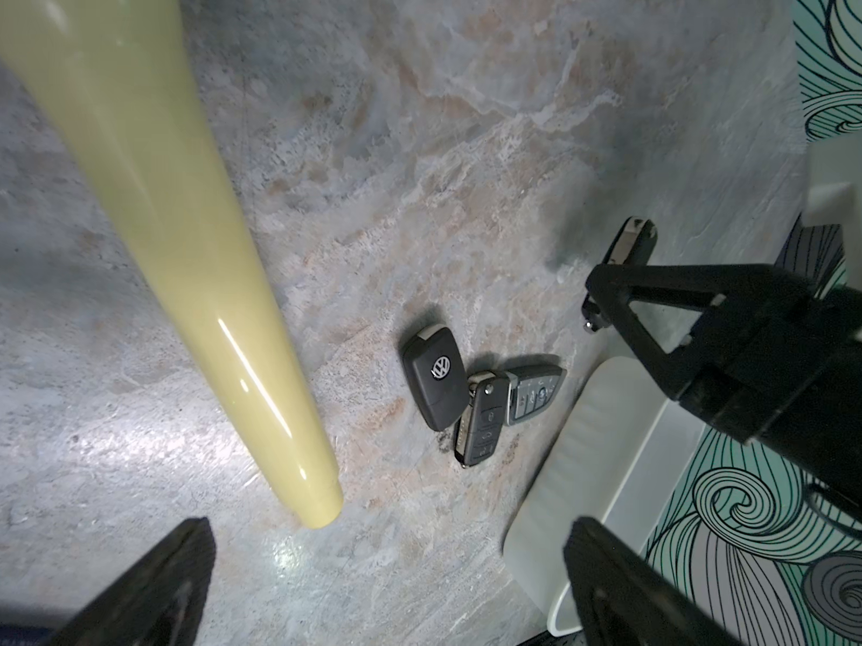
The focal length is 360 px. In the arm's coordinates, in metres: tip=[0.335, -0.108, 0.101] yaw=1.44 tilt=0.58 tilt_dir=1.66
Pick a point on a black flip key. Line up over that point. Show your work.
Black flip key: at (484, 425)
Where the gripper would land: (300, 415)
Error right in the picture: about 0.126 m
Error up in the picture: about -0.058 m
Picture right, in the arm's axes = (cos(yaw), sin(yaw)) = (cos(1.44), sin(1.44)) = (0.130, 0.991)
Picture up, in the arm's axes = (-sin(yaw), cos(yaw)) = (-0.991, 0.130)
Move = error right * picture right + error up * picture up = 0.126 * (0.130, 0.991) + (-0.058) * (-0.991, 0.130) = (0.074, 0.117) m
Target = tip + move = (0.335, -0.108) + (0.074, 0.117) = (0.409, 0.009) m
Distance to move = sqrt(0.074^2 + 0.117^2) = 0.138 m
Lined up before the move (within 0.02 m)? 0.138 >= 0.02, so no
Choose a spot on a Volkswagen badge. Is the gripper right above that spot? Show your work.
Volkswagen badge: at (442, 367)
Where the gripper would land: (300, 415)
Error right in the picture: about 0.086 m
Error up in the picture: about -0.008 m (as if seen from straight overhead; perspective puts the point's pixel above the landing spot)
Picture right, in the arm's axes = (cos(yaw), sin(yaw)) = (cos(1.44), sin(1.44)) = (0.130, 0.991)
Picture up, in the arm's axes = (-sin(yaw), cos(yaw)) = (-0.991, 0.130)
Move = error right * picture right + error up * picture up = 0.086 * (0.130, 0.991) + (-0.008) * (-0.991, 0.130) = (0.019, 0.084) m
Target = tip + move = (0.335, -0.108) + (0.019, 0.084) = (0.354, -0.024) m
Distance to move = sqrt(0.019^2 + 0.084^2) = 0.086 m
Lined up (within 0.02 m)? 0.086 >= 0.02, so no
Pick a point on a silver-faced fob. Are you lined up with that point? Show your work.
Silver-faced fob: at (533, 392)
Where the gripper would land: (300, 415)
Error right in the picture: about 0.180 m
Error up in the picture: about -0.053 m (as if seen from straight overhead; perspective puts the point's pixel above the landing spot)
Picture right, in the arm's axes = (cos(yaw), sin(yaw)) = (cos(1.44), sin(1.44)) = (0.130, 0.991)
Picture up, in the arm's axes = (-sin(yaw), cos(yaw)) = (-0.991, 0.130)
Move = error right * picture right + error up * picture up = 0.180 * (0.130, 0.991) + (-0.053) * (-0.991, 0.130) = (0.076, 0.171) m
Target = tip + move = (0.335, -0.108) + (0.076, 0.171) = (0.411, 0.063) m
Distance to move = sqrt(0.076^2 + 0.171^2) = 0.187 m
Lined up (within 0.02 m)? 0.187 >= 0.02, so no
